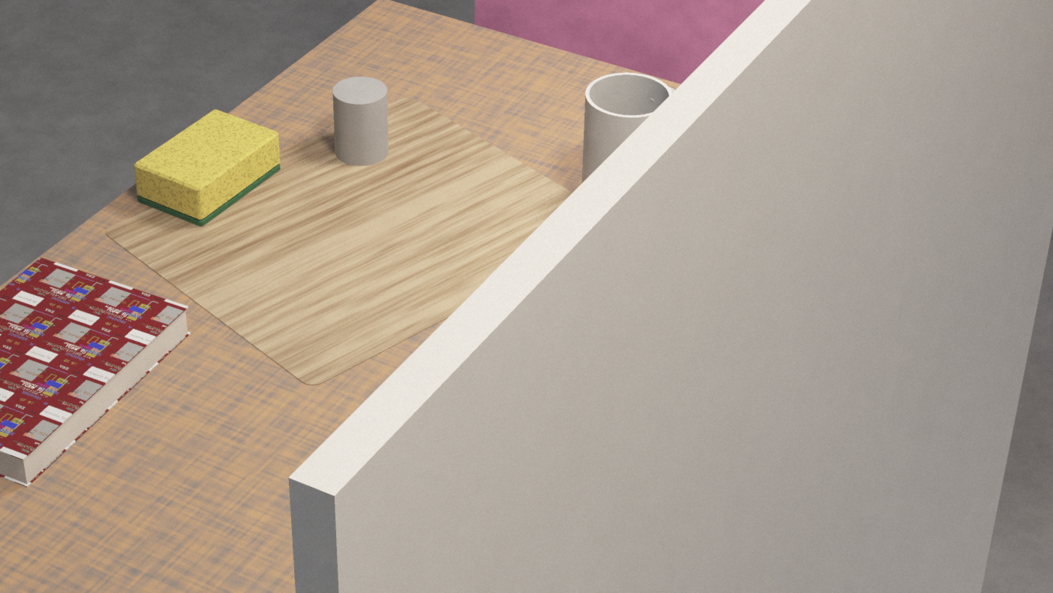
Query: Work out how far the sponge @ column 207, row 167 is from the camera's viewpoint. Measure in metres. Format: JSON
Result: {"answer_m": 1.78}
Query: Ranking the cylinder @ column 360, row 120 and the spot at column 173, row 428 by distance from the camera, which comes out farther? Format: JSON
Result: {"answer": "cylinder @ column 360, row 120"}
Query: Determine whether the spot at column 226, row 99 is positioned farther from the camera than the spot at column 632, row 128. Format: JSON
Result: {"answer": true}
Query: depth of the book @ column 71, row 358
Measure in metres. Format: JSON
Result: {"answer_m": 1.59}
